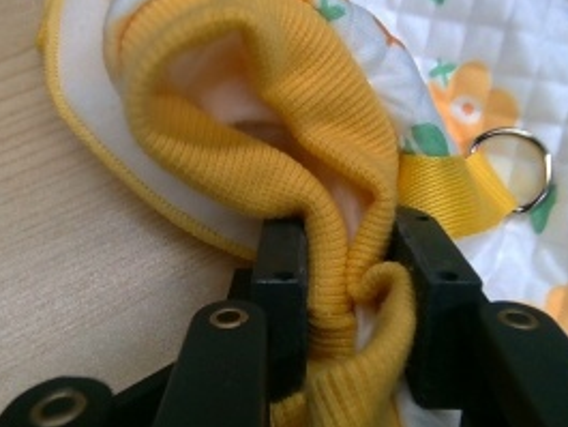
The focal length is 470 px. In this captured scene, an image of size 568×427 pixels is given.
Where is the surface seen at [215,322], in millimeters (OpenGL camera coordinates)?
(-10, -16, -70)

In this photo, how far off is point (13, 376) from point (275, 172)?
0.240 feet

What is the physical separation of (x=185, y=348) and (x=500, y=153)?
108 mm

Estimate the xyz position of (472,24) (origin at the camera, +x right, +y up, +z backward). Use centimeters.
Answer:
(5.4, 5.4, -13.0)

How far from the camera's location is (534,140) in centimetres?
12.8

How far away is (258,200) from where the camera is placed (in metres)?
0.089

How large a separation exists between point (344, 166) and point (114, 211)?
65 millimetres

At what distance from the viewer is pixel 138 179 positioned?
9.7cm

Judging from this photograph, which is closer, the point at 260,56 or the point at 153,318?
the point at 260,56

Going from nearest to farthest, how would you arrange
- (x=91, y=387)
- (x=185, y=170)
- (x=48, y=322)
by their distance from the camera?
(x=91, y=387)
(x=185, y=170)
(x=48, y=322)

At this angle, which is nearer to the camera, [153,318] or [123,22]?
[123,22]

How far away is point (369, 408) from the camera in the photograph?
0.220ft

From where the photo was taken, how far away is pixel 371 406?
68 millimetres

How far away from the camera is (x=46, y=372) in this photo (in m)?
0.103

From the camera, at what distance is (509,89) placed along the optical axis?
12.9 centimetres

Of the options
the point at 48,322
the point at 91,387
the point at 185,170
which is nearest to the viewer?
the point at 91,387

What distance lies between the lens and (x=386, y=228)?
0.092 metres

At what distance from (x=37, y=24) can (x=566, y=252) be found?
165 millimetres

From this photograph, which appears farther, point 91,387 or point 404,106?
point 404,106

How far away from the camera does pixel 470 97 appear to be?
0.134m

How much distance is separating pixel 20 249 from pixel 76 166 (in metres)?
0.026

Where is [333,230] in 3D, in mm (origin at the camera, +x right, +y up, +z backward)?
(10, -3, -91)
